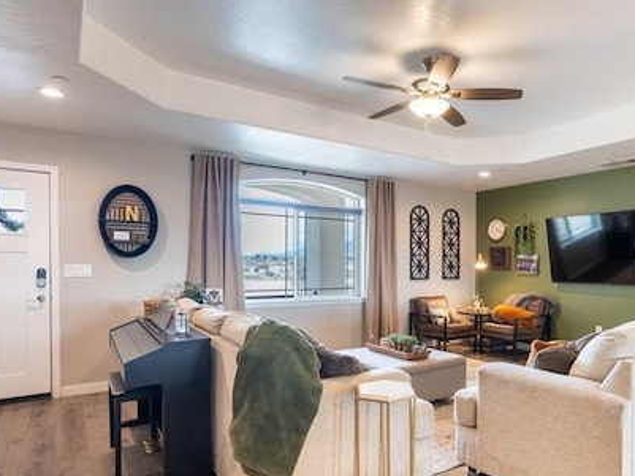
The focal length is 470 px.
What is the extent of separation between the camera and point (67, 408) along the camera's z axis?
4.43 metres

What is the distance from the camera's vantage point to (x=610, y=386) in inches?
78.0

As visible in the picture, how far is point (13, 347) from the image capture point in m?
4.68

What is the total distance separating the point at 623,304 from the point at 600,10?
411cm

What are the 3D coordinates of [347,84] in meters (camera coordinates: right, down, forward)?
(0.28, -1.30, 4.11)

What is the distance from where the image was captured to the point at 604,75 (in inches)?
141

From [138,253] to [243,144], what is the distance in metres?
1.55

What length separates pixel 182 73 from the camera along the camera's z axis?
4.05 meters

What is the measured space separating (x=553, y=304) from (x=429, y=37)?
451 cm

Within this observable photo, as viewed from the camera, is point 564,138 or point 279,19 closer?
point 279,19

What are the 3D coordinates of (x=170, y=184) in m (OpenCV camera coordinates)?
(-1.52, -0.55, 5.35)

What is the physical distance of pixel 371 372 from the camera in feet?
8.19

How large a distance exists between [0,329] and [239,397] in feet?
11.1

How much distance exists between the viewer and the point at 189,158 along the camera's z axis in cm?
546

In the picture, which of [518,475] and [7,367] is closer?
[518,475]

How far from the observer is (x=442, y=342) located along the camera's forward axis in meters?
6.27

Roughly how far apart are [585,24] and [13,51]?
3493mm

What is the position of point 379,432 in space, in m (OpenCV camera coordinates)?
(0.34, 1.06, 2.45)

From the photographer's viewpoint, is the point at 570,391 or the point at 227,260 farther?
the point at 227,260

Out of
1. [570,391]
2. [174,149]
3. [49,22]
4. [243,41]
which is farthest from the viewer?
[174,149]

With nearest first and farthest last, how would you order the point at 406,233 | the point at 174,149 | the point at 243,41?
1. the point at 243,41
2. the point at 174,149
3. the point at 406,233

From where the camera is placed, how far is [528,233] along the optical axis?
21.9 ft

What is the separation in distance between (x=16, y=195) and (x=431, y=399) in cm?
417
